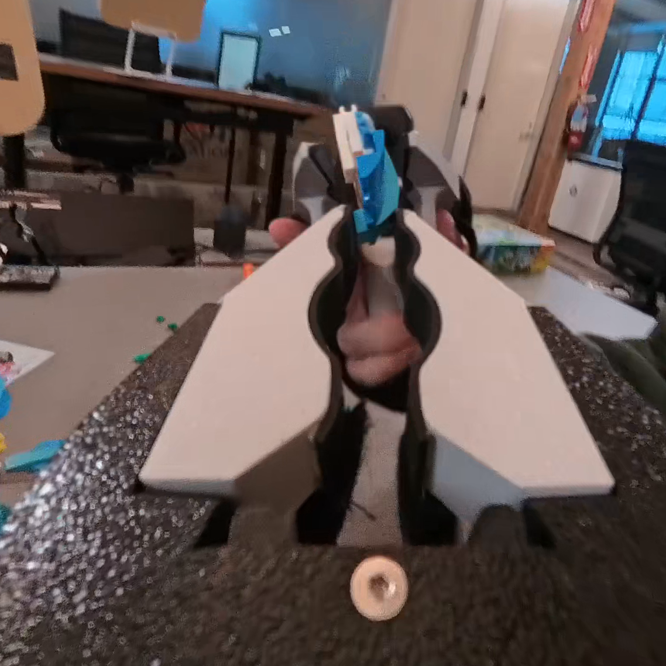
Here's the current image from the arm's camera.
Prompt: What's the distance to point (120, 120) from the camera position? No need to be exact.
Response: roughly 91 inches

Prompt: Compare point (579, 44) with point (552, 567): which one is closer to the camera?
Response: point (552, 567)

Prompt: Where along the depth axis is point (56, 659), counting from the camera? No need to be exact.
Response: roughly 2 inches

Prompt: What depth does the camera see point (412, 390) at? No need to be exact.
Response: roughly 3 inches

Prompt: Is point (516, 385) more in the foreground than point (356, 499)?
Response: yes

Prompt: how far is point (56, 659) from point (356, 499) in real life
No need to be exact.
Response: roughly 12 inches

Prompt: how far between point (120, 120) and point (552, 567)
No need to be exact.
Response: roughly 107 inches

